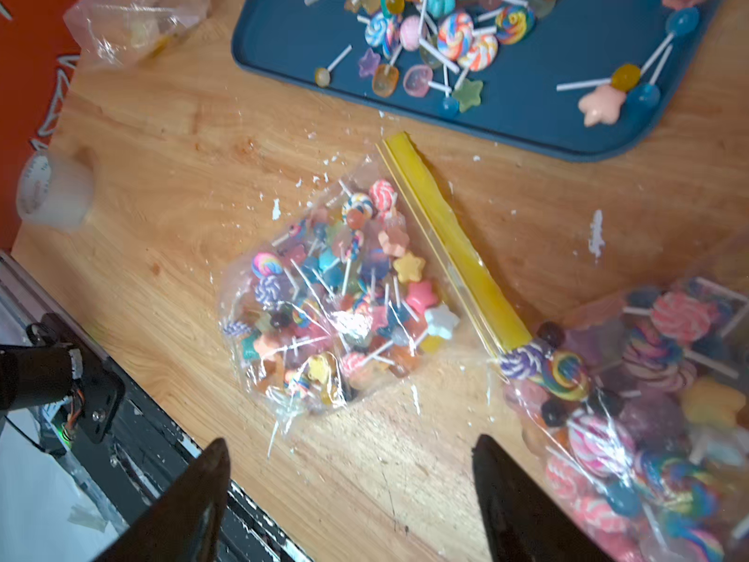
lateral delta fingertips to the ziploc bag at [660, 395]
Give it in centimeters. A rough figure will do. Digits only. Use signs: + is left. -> -15
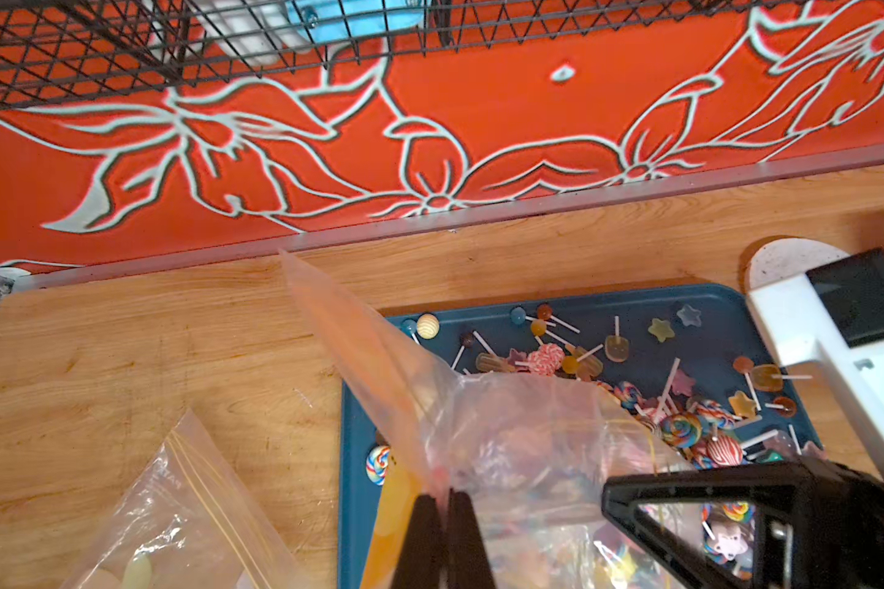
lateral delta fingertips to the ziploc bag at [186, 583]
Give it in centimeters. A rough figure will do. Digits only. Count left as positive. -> 19
